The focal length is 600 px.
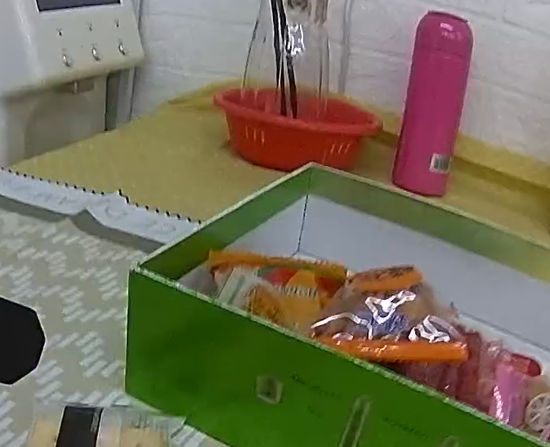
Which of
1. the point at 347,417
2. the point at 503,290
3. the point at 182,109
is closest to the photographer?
the point at 347,417

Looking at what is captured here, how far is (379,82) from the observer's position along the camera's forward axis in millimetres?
741

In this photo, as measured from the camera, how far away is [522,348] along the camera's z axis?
0.38m

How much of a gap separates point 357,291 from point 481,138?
519 mm

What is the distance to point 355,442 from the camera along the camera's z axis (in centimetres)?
22.6

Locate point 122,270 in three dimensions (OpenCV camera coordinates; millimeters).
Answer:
(-100, 30, 394)

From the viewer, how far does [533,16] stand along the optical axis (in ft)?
2.11

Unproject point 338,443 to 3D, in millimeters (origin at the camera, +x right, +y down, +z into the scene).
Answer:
(27, 85, 230)

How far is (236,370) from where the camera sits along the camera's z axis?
242 millimetres

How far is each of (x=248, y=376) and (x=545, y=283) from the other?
0.781 ft

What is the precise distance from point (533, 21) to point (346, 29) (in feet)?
0.76

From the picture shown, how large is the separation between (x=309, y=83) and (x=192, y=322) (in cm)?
45.2

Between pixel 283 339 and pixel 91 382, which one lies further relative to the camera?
pixel 91 382

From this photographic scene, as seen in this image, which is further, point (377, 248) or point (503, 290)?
point (377, 248)

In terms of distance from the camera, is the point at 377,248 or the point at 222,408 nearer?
the point at 222,408

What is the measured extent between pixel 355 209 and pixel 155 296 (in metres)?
0.21

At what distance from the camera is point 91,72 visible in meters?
0.72

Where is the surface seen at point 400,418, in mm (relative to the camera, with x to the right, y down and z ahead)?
(48, 69, 213)

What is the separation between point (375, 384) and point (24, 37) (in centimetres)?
57.8

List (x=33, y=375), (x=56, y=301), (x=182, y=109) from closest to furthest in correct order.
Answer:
1. (x=33, y=375)
2. (x=56, y=301)
3. (x=182, y=109)

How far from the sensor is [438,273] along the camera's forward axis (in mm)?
410

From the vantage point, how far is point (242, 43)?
79.2 centimetres

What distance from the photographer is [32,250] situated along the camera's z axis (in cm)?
39.8
